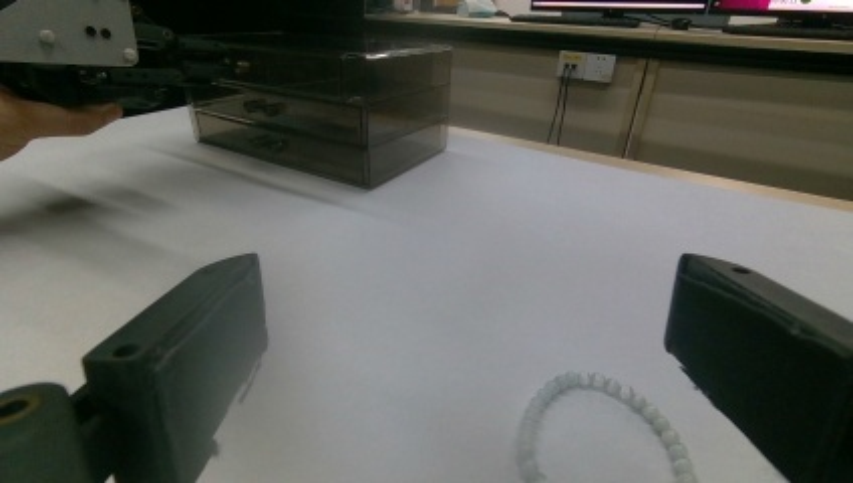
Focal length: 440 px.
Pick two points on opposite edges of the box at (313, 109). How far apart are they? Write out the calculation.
Real size: about 25.7 cm
Edges: (191, 102), (448, 118)
Size in the image = sqrt((448 - 191)^2 + (118 - 102)^2) = 257 px
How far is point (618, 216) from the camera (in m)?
0.33
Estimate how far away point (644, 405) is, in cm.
17.5
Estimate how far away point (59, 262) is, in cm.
25.8
